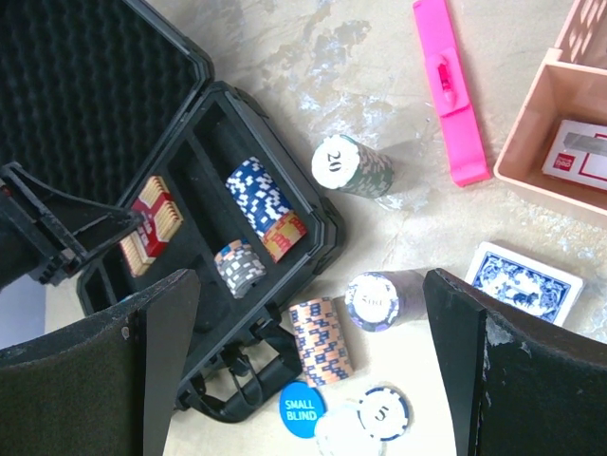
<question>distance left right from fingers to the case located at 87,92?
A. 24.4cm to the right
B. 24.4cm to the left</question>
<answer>B.</answer>
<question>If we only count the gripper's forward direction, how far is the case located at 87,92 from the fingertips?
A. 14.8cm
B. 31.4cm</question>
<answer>B.</answer>
